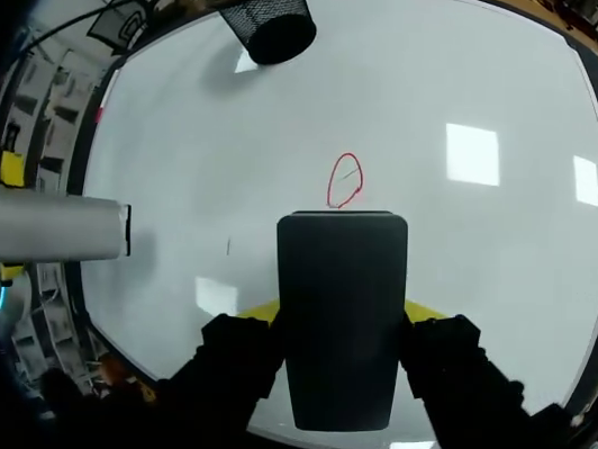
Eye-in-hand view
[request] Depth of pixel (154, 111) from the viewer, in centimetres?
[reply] About 26.8 cm from the camera.
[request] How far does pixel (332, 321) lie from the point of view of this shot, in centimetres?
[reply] I'd estimate 8.7 cm.
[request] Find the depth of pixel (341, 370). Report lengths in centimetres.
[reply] I'd say 8.7 cm.
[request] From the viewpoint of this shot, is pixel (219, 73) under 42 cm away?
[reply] yes
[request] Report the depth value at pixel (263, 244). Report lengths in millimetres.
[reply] Estimated at 205 mm.
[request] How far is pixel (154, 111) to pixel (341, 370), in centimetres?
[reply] About 36.7 cm, straight-line.
